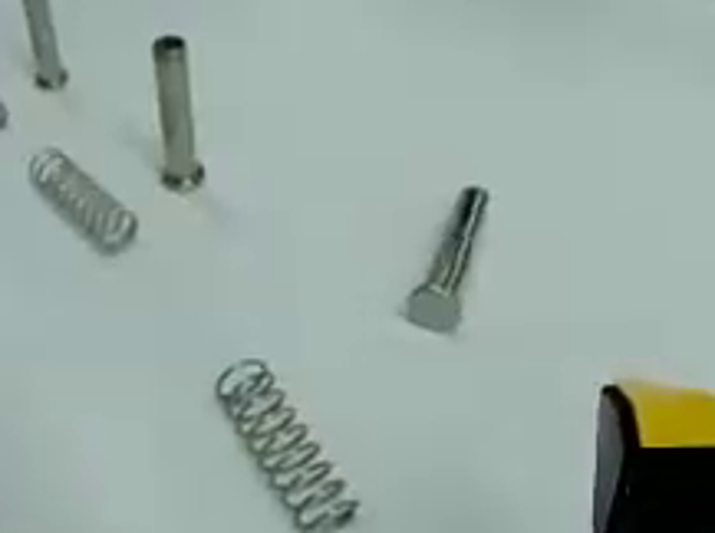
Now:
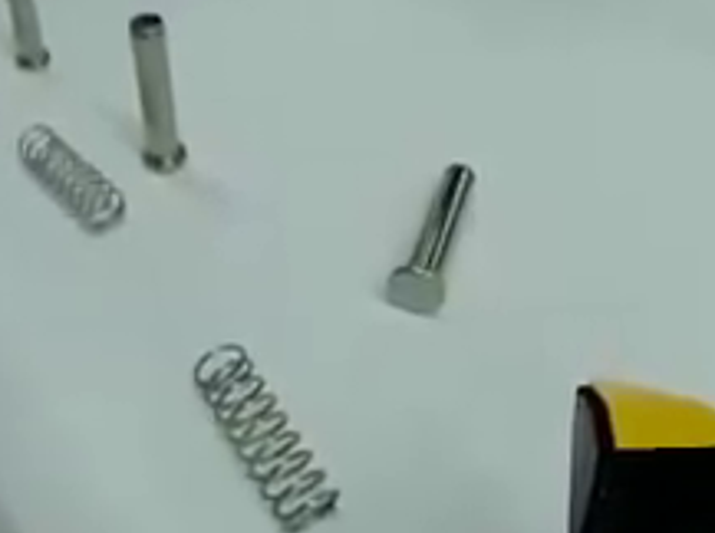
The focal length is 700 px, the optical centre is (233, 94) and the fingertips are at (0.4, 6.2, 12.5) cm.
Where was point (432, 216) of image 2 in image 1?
[449, 237]
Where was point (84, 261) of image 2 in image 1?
[97, 282]
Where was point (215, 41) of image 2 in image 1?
[236, 62]
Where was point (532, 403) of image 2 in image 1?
[545, 421]
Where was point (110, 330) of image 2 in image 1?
[126, 347]
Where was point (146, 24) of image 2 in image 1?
[169, 46]
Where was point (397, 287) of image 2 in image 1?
[416, 306]
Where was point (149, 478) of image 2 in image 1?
[168, 490]
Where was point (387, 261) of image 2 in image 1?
[406, 281]
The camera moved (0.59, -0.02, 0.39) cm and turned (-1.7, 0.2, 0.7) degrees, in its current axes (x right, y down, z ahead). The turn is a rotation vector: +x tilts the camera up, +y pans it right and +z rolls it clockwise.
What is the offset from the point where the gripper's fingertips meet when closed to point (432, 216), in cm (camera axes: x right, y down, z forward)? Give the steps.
In image 1: (449, 237)
Lens distortion: too large to triangulate
Depth by eye: about 21.9 cm
Right of the camera: about 6.5 cm
Down from the camera: about 4.0 cm
Offset = (right, down, depth) - fingertips = (6.5, 4.0, 21.9) - (0.4, 6.2, 12.5) = (6.1, -2.2, 9.4) cm
Between the fingers? no
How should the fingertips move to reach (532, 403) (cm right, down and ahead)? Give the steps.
In image 1: (545, 421)
Lens distortion: too large to triangulate
Depth by eye: about 16.3 cm
Right of the camera: about 8.0 cm
Down from the camera: about 8.3 cm
Offset = (right, down, depth) - fingertips = (8.0, 8.3, 16.3) - (0.4, 6.2, 12.5) = (7.6, 2.1, 3.8) cm
Between the fingers? no
